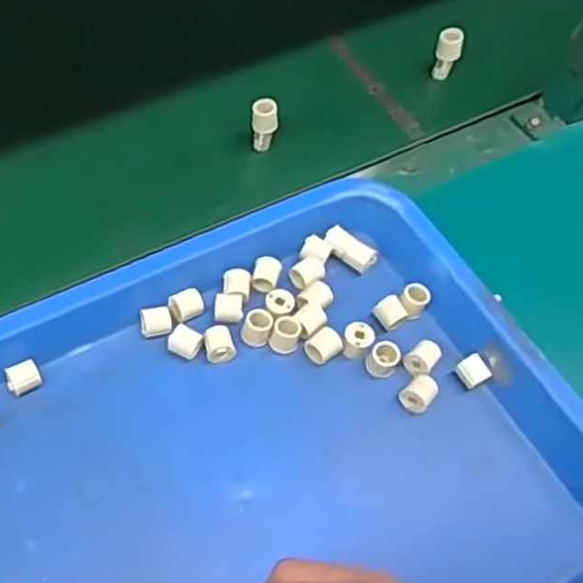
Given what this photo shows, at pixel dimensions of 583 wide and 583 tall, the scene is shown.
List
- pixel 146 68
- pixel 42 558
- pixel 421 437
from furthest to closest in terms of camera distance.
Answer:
pixel 146 68, pixel 421 437, pixel 42 558

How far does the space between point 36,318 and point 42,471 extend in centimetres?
10.6

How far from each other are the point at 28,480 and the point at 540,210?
869mm

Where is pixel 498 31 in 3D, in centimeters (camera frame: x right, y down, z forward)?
(17.6, -22.4, 68.4)

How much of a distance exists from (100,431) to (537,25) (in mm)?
505

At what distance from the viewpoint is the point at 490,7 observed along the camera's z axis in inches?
26.76

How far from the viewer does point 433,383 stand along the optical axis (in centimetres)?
48.6

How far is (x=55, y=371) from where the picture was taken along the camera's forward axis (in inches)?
18.05

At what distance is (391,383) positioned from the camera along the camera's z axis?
50.1 cm

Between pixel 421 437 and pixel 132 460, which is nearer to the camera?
pixel 132 460

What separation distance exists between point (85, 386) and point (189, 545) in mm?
128

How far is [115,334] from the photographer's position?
48.0cm

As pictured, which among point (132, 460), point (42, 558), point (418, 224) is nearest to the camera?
point (42, 558)

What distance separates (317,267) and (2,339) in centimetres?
23.0

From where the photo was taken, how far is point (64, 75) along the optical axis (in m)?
0.782

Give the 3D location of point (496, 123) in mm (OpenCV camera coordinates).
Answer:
(175, -143, 673)

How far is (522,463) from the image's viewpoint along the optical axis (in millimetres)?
488

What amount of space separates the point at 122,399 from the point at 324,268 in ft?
0.580

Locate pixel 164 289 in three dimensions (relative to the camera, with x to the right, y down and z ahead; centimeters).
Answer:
(-9.1, -0.1, 49.6)

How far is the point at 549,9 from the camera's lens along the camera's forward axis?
0.657 m

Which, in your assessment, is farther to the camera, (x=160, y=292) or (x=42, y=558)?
(x=160, y=292)

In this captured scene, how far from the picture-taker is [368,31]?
0.711 m

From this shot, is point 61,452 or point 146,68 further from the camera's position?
point 146,68
